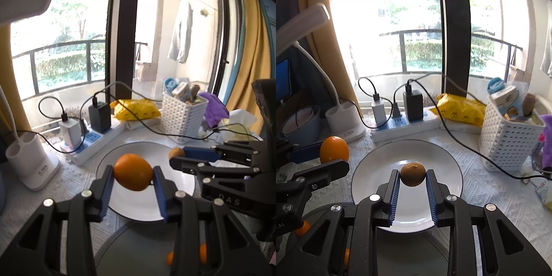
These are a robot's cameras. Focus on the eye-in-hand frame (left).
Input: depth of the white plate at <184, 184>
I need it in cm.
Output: 21.6
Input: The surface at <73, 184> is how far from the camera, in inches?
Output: 8.5
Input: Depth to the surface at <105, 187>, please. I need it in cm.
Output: 8.5
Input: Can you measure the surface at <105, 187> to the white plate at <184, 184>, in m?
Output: 0.176
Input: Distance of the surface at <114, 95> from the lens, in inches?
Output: 15.3
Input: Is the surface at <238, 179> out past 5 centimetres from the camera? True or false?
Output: true
